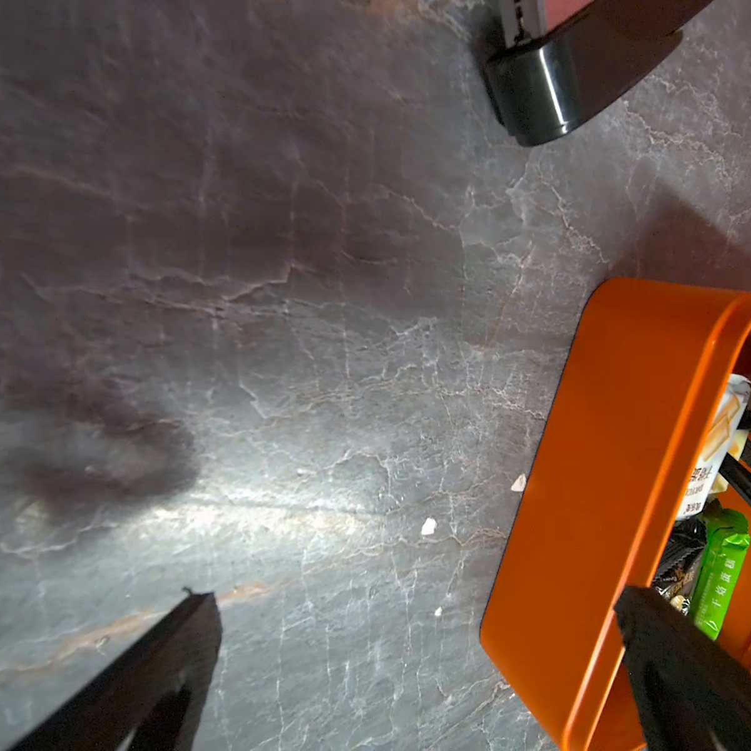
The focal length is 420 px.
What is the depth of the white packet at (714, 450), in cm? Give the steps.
Actual size ≈ 7.1 cm
Edge pixels: (688, 517), (743, 377)
Apparent size = sqrt((743 - 688)^2 + (517 - 377)^2) = 150 px
Distance from the camera = focal length * actual size / apparent size = 420 * 7.1 / 150 = 19.9 cm
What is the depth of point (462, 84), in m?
0.130
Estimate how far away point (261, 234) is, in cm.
11.2
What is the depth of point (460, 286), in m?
0.148
